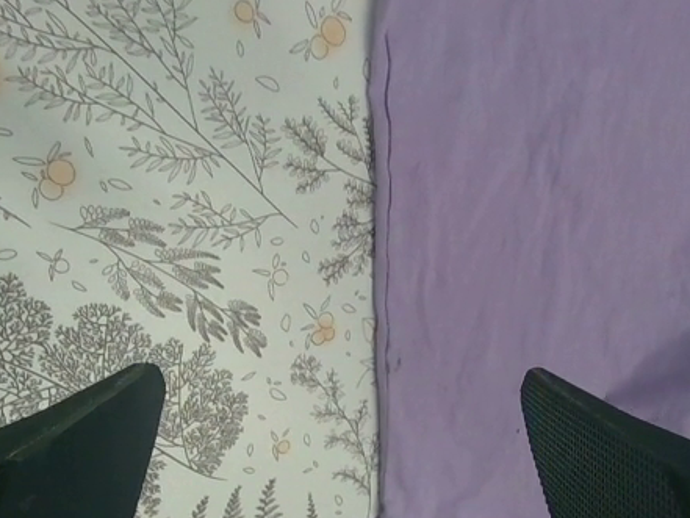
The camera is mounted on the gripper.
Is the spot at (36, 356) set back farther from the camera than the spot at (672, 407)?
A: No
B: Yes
A
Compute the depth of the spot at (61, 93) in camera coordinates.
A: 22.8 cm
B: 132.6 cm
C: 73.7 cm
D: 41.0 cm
A
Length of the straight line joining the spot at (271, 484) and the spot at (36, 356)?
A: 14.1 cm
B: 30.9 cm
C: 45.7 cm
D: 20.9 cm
A
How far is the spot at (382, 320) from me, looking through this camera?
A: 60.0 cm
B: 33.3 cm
B
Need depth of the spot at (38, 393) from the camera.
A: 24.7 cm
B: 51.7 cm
A
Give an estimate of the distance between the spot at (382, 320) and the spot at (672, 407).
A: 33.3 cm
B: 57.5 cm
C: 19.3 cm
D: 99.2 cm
A
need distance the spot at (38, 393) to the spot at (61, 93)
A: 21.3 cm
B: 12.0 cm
B
